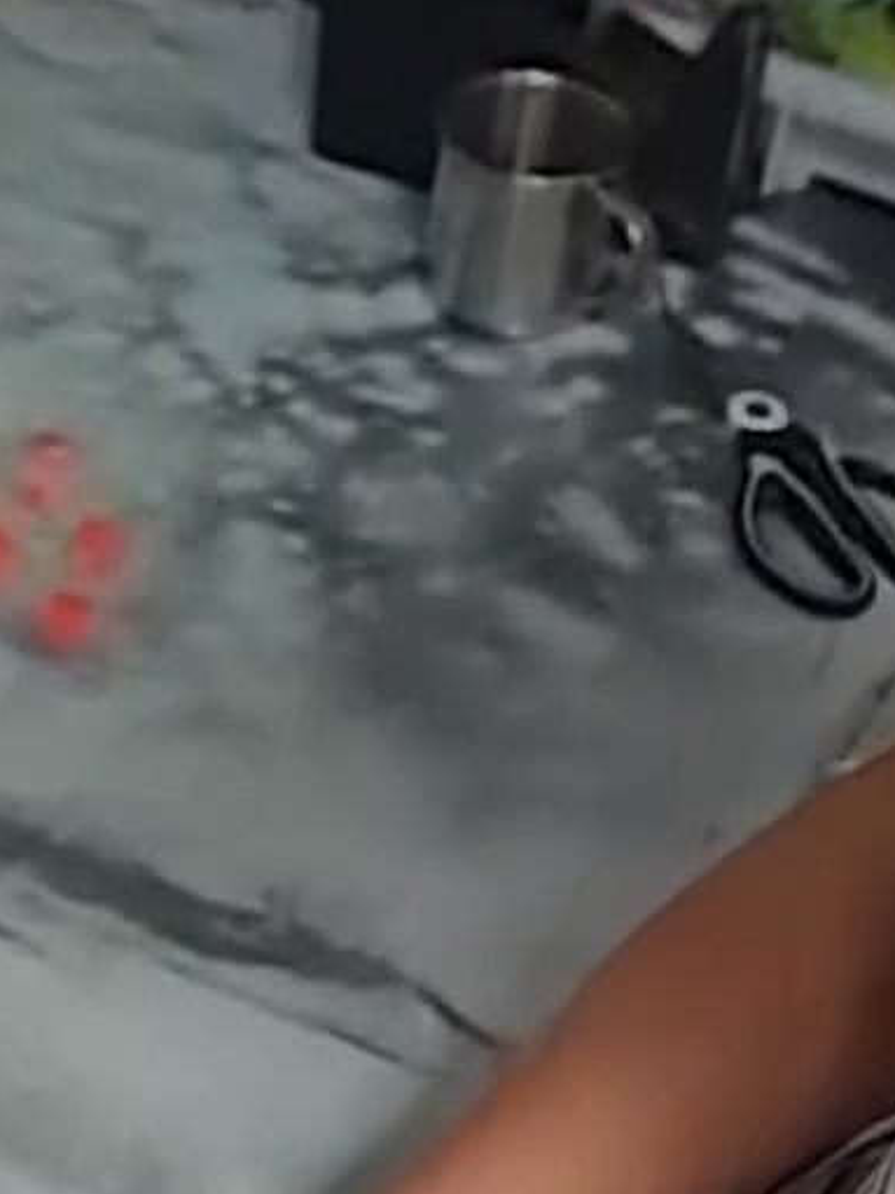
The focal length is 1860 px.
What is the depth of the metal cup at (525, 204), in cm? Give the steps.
Endpoints: (535, 67), (535, 336)
Physical size ≈ 11.4 cm
Size in the image = 336 − 67 = 269 px
Distance = focal length × physical size ÷ size in the image = 1860 × 11.4 ÷ 269 = 78.8 cm
